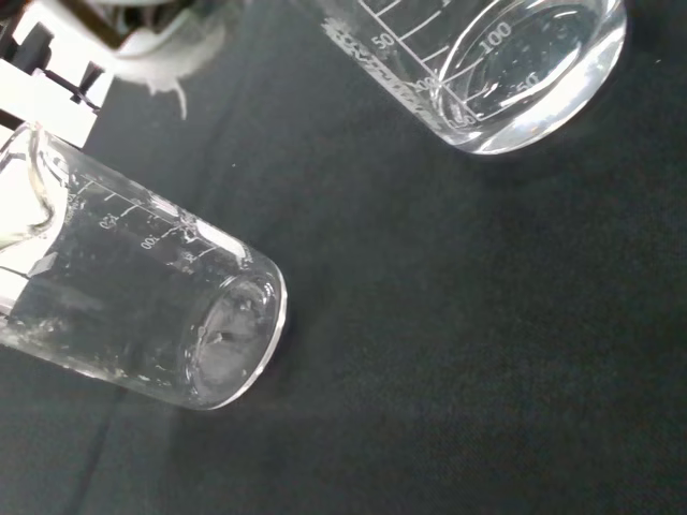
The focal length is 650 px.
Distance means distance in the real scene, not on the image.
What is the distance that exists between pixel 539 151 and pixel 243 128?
0.614ft

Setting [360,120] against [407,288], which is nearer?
[407,288]

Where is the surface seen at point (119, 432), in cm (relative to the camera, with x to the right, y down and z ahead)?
(-9.6, 7.4, 27.9)

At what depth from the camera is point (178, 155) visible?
380 millimetres

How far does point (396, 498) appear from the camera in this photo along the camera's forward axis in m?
0.16

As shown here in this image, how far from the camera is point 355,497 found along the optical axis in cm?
17.3

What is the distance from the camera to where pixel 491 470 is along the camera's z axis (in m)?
0.15

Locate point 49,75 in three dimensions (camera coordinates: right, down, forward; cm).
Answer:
(-149.7, -92.7, 334.5)

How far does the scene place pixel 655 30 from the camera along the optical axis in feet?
0.56

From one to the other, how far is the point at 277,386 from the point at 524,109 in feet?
0.38

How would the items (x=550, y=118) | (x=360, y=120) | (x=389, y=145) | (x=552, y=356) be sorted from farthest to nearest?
1. (x=360, y=120)
2. (x=389, y=145)
3. (x=550, y=118)
4. (x=552, y=356)

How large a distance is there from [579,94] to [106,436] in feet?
0.76

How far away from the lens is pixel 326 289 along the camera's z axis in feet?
0.73

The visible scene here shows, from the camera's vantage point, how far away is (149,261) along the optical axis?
201 mm

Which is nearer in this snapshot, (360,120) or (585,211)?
(585,211)

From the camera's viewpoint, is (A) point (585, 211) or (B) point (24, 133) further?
(B) point (24, 133)

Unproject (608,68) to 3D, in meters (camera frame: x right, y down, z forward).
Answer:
(0.069, -0.050, 0.174)

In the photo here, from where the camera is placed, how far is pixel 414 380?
0.579 feet

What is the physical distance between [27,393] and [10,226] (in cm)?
24.3

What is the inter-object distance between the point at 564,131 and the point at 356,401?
0.10 meters

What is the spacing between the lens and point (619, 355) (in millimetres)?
140

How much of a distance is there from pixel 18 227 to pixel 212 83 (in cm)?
24.2

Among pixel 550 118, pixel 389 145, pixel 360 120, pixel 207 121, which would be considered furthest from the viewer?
pixel 207 121
